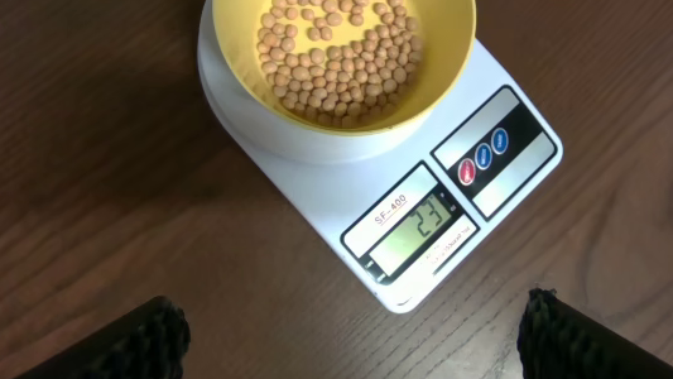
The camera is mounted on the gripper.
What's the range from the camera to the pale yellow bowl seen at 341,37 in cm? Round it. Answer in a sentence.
Along the camera's viewing axis, the pale yellow bowl seen at 341,37 is 23 cm out.
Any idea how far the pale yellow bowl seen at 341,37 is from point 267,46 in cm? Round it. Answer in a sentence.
A straight line from the pale yellow bowl seen at 341,37 to point 267,46 would be 4 cm long.
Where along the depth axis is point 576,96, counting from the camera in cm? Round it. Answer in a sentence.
The distance between the lens and point 576,96 is 27 cm.
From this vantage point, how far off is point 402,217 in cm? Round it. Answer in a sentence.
The range from the camera to point 402,217 is 24 cm.
